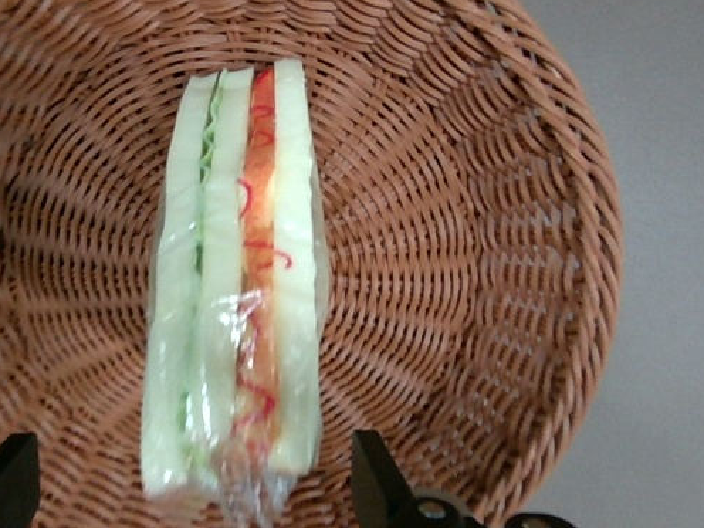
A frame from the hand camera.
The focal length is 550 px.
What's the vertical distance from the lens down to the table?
258 mm
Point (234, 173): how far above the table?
74 mm
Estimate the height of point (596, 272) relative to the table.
59 mm
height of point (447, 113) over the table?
21 mm
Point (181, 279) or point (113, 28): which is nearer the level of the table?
point (113, 28)
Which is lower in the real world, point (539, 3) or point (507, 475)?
point (539, 3)
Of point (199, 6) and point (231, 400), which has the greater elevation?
point (231, 400)
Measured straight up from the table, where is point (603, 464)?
0 mm
